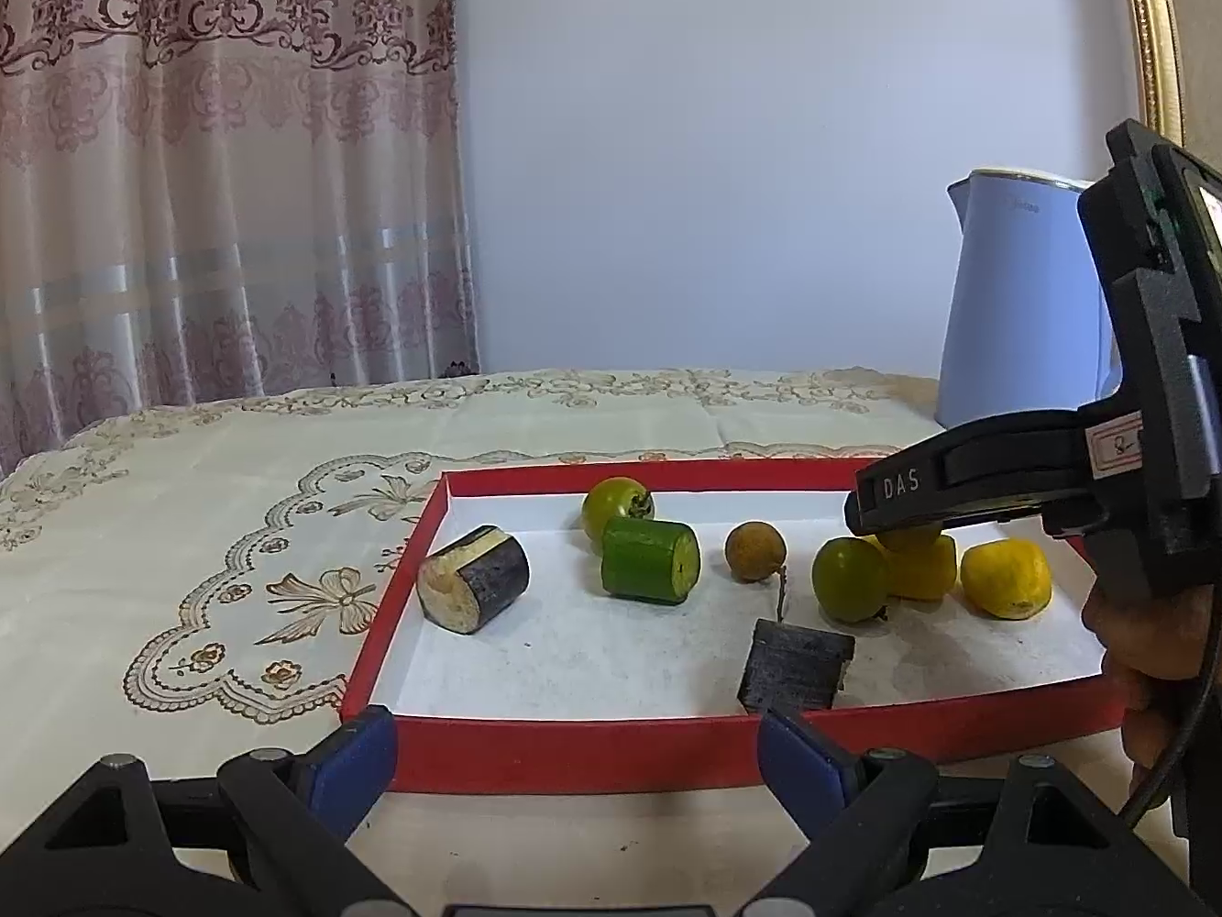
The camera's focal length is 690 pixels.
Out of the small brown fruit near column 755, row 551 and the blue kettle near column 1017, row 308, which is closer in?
The small brown fruit is nearer.

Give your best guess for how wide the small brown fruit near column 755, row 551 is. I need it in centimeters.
Around 2.7 centimeters across.

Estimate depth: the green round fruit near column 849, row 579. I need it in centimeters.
I'd estimate 25.5 centimeters.

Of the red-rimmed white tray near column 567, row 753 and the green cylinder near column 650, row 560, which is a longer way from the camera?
The more distant is the green cylinder.

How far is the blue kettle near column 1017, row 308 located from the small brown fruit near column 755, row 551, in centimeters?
I get 34.7 centimeters.

